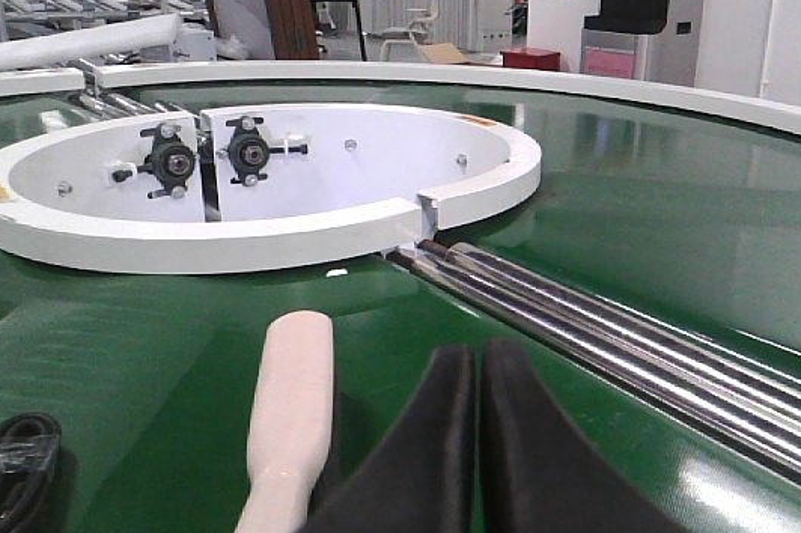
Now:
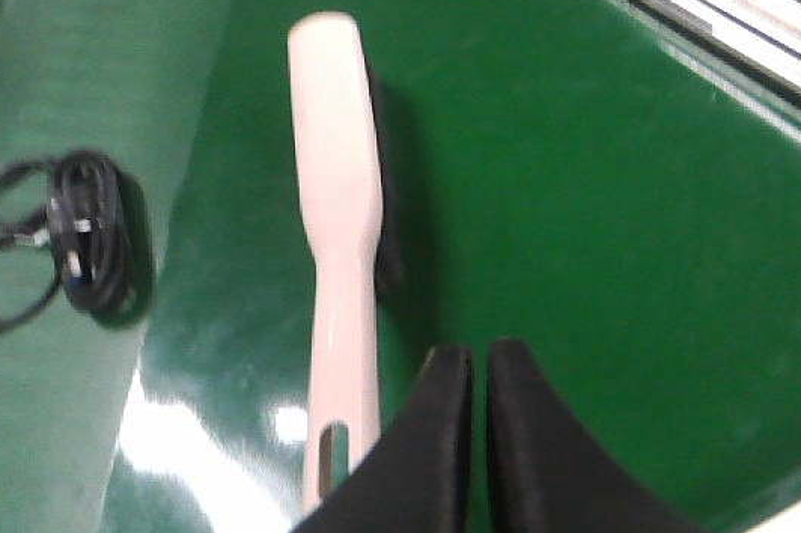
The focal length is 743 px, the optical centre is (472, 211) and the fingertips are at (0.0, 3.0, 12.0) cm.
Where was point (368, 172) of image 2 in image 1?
[321, 416]
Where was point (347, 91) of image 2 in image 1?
[315, 359]
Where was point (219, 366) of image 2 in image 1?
out of view
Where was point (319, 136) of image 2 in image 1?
[281, 387]
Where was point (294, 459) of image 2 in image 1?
out of view
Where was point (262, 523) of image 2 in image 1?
out of view
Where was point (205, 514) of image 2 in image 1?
out of view
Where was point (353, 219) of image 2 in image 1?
[299, 445]
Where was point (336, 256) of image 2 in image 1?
[275, 471]
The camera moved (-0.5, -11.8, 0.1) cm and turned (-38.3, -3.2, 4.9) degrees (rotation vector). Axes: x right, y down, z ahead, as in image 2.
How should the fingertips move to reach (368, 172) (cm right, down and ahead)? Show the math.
Same point in image 1: (321, 416)
Lens distortion: small
Corrected for the turn = (321, 416) rotated by (38.3, 3.2, -4.9) degrees = (356, -90)
Disparity in y = -90 − 172 = -262 px
Pixels from centre = -90 − 211 = -301 px
Depth = (focal length × move down − pixels from centre × move ahead) ÷ disparity = (743 × (-11.8) − (-301) × 0.1) ÷ (-262) = (-8767.4 − (-30.1)) ÷ (-262) = -8737.3 ÷ (-262) = 33.3 cm
Right of the camera = (x − centre x) × depth ÷ focal length = (368 − 472) × 33.3 ÷ 743 = -4.7 cm
Down from the camera = (y − centre y) × depth ÷ focal length = (172 − 211) × 33.3 ÷ 743 = -1.7 cm
Offset = (right, down, depth) − fingertips = (-4.7, -1.7, 33.3) − (0.0, 3.0, 12.0) = (-4.7, -4.7, 21.3) cm
If I closed now, would that point be between the fingertips? no
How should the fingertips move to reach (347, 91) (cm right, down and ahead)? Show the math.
Same point in image 1: (315, 359)
Lens distortion: small
Corrected for the turn = (315, 359) rotated by (38.3, 3.2, -4.9) degrees = (338, -153)
Disparity in y = -153 − 91 = -244 px
Pixels from centre = -153 − 211 = -364 px
Depth = (focal length × move down − pixels from centre × move ahead) ÷ disparity = (743 × (-11.8) − (-364) × 0.1) ÷ (-244) = (-8767.4 − (-36.4)) ÷ (-244) = -8731 ÷ (-244) = 35.8 cm
Right of the camera = (x − centre x) × depth ÷ focal length = (347 − 472) × 35.8 ÷ 743 = -6.0 cm
Down from the camera = (y − centre y) × depth ÷ focal length = (91 − 211) × 35.8 ÷ 743 = -5.8 cm
Offset = (right, down, depth) − fingertips = (-6.0, -5.8, 35.8) − (0.0, 3.0, 12.0) = (-6.0, -8.8, 23.8) cm
If I closed now, would that point be between the fingertips? no
